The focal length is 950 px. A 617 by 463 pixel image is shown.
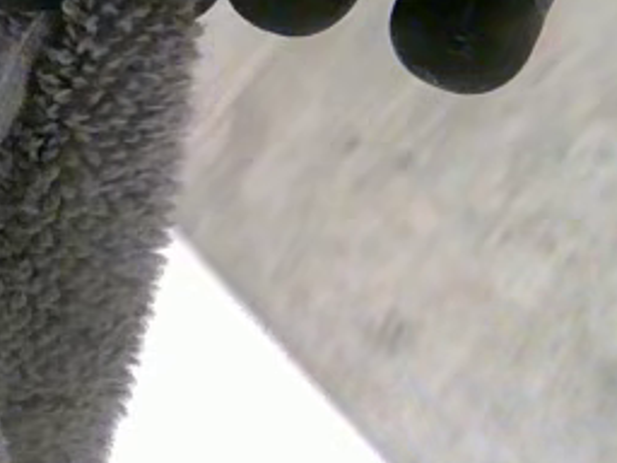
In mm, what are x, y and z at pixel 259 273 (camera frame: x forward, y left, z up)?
(733, 39, -31)

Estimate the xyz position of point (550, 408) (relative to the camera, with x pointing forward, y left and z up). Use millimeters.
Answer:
(671, -155, -113)

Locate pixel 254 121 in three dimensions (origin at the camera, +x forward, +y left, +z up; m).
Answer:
(0.718, 0.041, 0.083)

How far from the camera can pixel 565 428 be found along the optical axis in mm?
670

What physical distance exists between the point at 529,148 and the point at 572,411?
172 millimetres

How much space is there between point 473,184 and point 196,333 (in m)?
0.216

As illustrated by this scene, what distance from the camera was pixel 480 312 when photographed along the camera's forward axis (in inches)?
26.72

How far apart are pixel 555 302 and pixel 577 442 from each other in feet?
0.297

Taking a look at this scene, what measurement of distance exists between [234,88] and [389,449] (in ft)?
0.929

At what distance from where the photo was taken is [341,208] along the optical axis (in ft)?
2.307

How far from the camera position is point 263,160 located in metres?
0.719

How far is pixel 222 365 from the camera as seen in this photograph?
2.191ft

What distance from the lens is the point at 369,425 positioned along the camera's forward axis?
717 millimetres

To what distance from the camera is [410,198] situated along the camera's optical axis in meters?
0.684

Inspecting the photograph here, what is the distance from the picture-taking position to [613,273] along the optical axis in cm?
64.6

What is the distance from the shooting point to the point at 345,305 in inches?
28.02
